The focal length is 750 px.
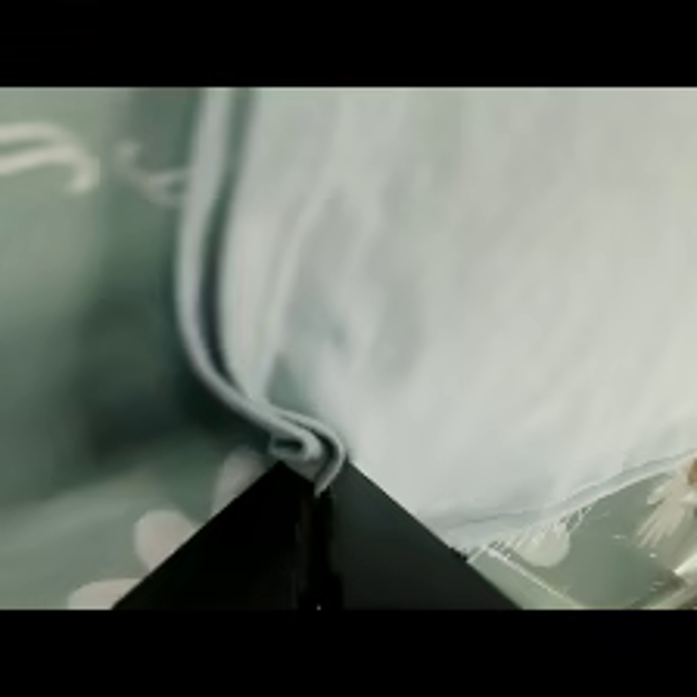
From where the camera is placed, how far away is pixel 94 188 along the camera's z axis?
110mm

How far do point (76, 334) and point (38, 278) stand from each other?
0.012m

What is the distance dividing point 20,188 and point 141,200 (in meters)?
0.018

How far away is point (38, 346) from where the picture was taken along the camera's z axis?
0.118 metres

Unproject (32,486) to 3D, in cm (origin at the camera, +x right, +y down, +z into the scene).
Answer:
(-5.1, 2.2, 13.1)

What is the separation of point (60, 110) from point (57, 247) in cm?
2.0

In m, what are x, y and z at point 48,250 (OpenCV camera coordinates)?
(-0.041, -0.016, 0.111)

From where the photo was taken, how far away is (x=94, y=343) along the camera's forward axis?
0.405ft

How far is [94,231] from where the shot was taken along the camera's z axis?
114 mm

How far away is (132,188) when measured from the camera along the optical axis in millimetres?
113

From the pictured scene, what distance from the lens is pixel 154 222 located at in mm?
118

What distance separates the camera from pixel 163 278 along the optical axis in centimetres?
12.5

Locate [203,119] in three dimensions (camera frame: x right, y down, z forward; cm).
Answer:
(-1.8, -3.7, 11.4)

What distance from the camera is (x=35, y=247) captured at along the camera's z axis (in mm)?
109

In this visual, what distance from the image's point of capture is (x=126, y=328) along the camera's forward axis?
0.125 meters

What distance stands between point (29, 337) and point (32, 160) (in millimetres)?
28
